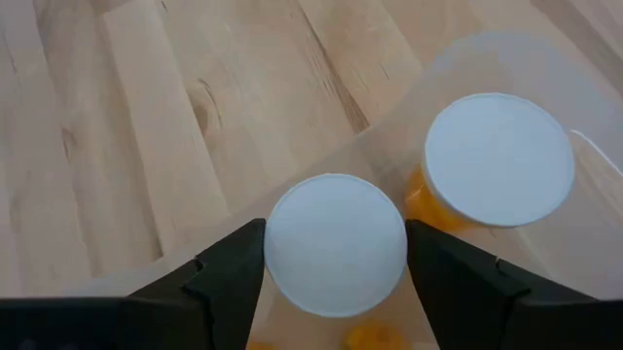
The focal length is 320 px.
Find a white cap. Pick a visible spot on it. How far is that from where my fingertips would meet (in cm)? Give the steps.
Where the fingertips would meet: at (340, 231), depth ≈ 10.9 cm
White cap: at (336, 236), depth ≈ 9.6 cm
Forward = object depth - fingertip depth = 9.6 - 10.9 = -1.3 cm
Right of the fingertips ≈ -0.2 cm
Down from the fingertips ≈ 0.0 cm
Total distance = √(forward² + right² + down²) = √((-1.3)² + (-0.2)² + 0.0²) = 1.3 cm
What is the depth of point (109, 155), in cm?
20.2
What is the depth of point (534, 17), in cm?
18.3
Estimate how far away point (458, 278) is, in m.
0.075
